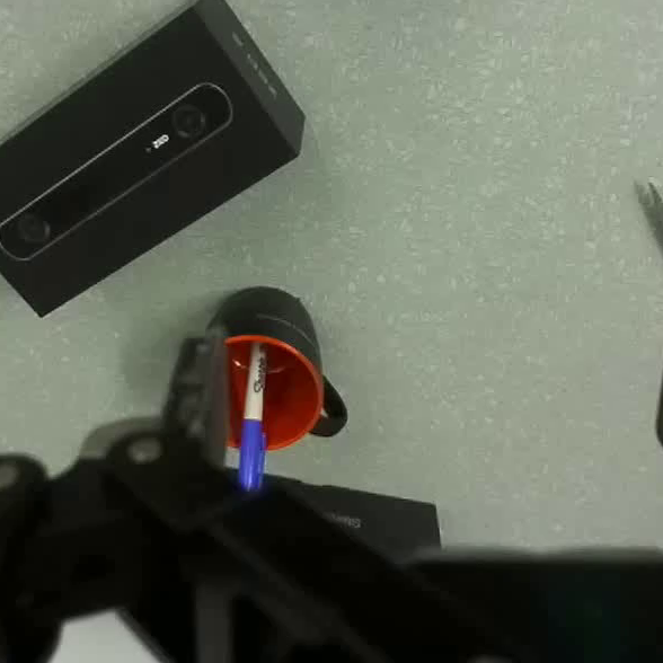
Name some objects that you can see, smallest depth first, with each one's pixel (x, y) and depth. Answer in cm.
1. blue marker: [252, 447]; 53.5 cm
2. black mug: [299, 400]; 56.5 cm

